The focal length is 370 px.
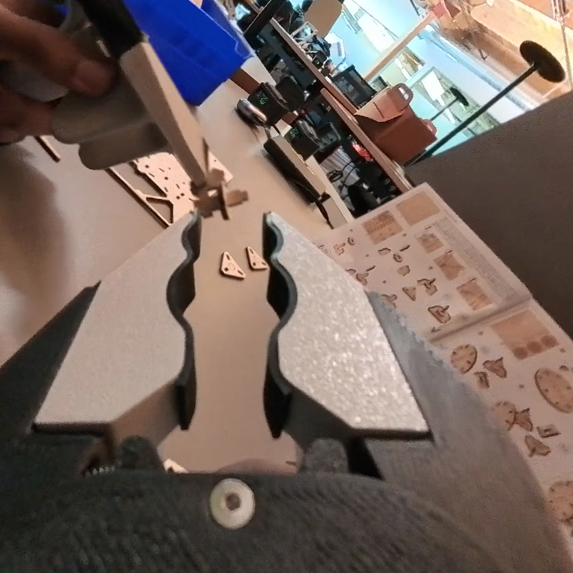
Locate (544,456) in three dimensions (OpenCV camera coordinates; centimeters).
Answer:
(20.7, 13.6, 36.1)

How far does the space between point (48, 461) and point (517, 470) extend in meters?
0.073

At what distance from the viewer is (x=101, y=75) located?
0.145 metres

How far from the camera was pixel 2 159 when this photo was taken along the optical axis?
0.636ft

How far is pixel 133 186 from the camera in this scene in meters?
0.279

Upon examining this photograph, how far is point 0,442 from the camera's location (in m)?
0.057

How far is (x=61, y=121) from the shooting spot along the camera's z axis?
149 mm

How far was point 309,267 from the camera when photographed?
0.340 ft

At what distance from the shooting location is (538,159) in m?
0.477

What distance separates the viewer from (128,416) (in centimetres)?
6.4

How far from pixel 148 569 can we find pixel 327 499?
0.024m

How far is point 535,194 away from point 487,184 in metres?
0.048

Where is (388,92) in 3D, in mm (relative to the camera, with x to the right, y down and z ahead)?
(603, -1196, 2255)

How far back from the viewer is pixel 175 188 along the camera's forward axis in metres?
0.321

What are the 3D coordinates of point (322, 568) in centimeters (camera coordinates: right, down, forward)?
(0.3, 3.3, 4.9)
